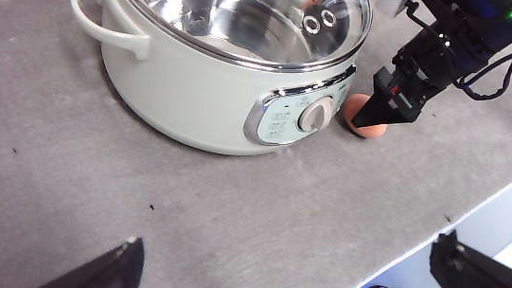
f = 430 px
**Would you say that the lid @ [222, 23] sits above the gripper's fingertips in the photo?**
yes

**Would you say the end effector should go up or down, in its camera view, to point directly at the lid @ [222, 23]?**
up

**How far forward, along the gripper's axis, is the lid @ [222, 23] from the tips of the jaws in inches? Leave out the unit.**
15.2

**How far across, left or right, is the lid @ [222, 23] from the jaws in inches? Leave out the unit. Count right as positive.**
-2.9

